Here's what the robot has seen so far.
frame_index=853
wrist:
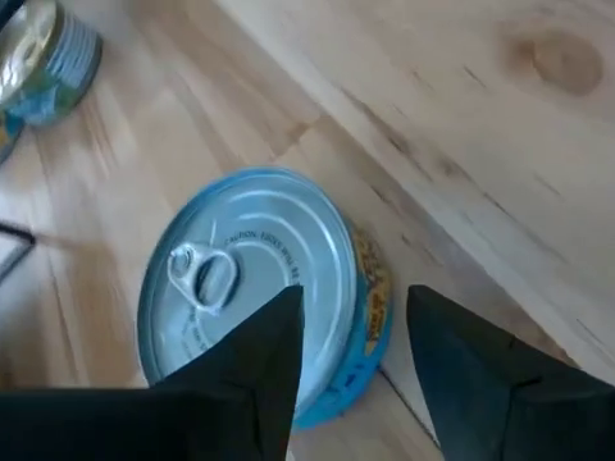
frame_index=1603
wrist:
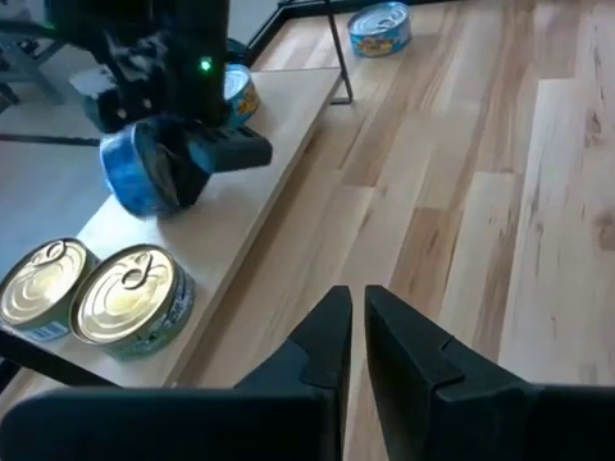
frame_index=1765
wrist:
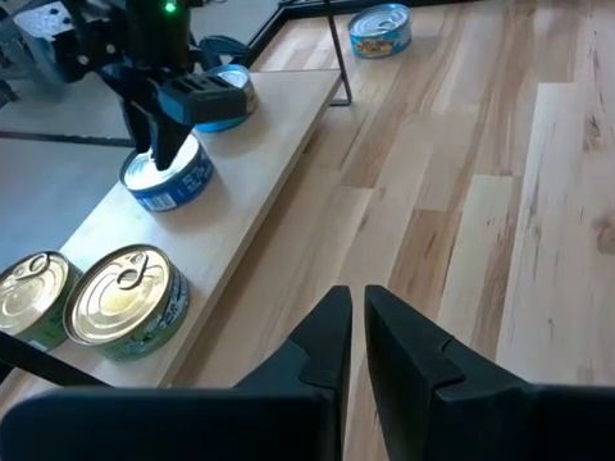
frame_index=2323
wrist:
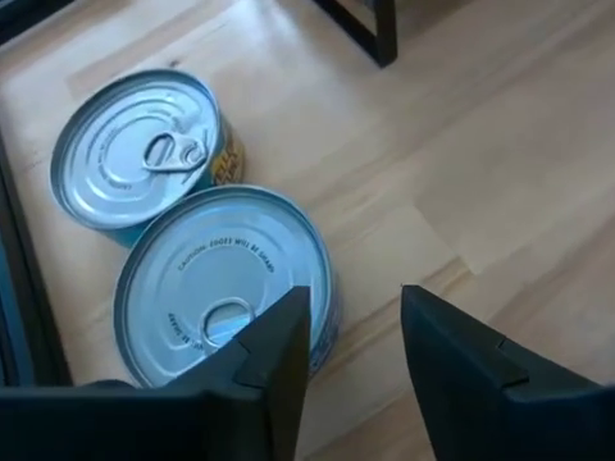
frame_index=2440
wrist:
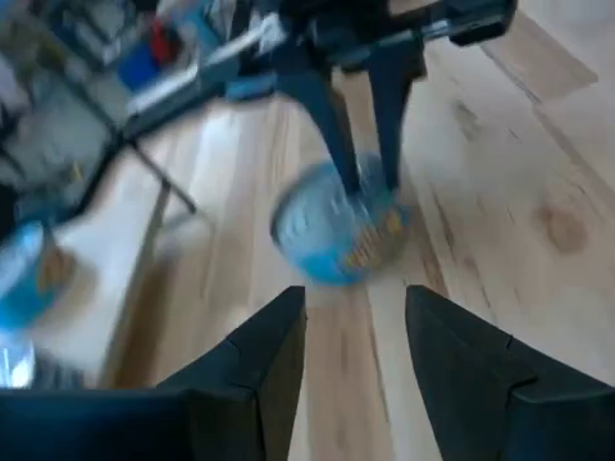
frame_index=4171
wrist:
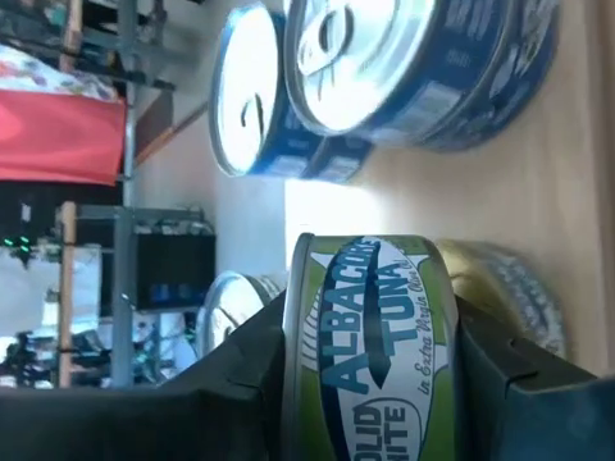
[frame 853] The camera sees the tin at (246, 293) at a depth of 5.0 inches.
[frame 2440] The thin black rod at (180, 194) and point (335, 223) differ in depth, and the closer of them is point (335, 223).
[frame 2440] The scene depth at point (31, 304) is 13.1 inches.
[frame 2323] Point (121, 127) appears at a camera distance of 8.0 inches.
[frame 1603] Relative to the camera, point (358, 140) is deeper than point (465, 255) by 5.2 inches.
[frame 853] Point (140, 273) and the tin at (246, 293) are 4.0 inches apart.
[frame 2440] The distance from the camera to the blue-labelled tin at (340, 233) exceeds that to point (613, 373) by 3.1 inches.
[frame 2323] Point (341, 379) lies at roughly 6.5 inches from the camera.
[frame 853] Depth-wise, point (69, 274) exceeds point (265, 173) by 4.0 inches.
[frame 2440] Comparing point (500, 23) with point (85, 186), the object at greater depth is point (85, 186).
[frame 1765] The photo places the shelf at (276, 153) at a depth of 16.4 inches.
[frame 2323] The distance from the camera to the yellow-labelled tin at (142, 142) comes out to 7.7 inches.
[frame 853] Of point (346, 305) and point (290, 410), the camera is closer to point (290, 410).
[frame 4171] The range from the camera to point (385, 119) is 5.3 inches.
